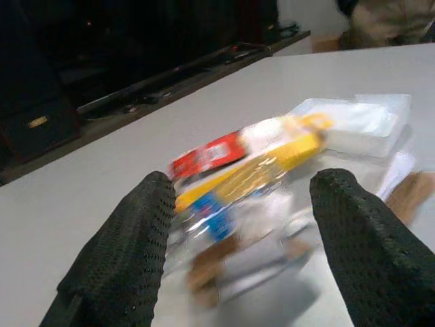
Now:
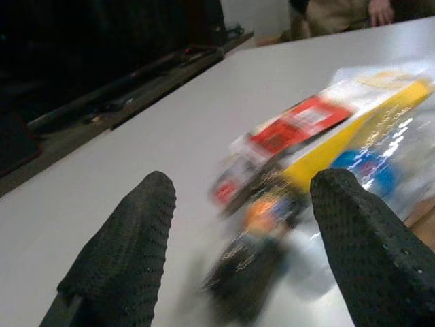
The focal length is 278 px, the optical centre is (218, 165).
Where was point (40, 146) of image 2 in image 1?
[83, 129]
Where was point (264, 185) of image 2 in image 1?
hidden
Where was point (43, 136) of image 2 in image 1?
[89, 120]
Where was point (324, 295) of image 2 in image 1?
hidden
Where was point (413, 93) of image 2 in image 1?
[304, 145]
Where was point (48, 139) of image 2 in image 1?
[93, 123]
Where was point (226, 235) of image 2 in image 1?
hidden
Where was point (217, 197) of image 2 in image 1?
hidden
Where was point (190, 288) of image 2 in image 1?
hidden
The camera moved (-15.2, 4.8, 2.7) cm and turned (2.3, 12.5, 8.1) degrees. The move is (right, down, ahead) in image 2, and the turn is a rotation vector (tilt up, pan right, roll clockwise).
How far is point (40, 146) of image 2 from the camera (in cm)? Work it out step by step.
Match in image 1: (83, 129)
Lens distortion: small
Without the rotation = (83, 129) rotated by (-2.3, -12.5, -8.1) degrees = (-5, 163)
Parallax in x = -5 - 40 = -45 px
Pixels from centre = -5 - 218 = -223 px
Depth = (focal length · move right - pixels from centre · move ahead) / parallax = (278 · (-15.2) - (-223) · 2.7) / (-45) = (-4225.6 - (-602.1)) / (-45) = -3623.5 / (-45) = 80.5 cm
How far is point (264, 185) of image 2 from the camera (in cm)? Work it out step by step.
Match in image 1: hidden, so can't triangulate
Estimated depth ≈ 20.6 cm
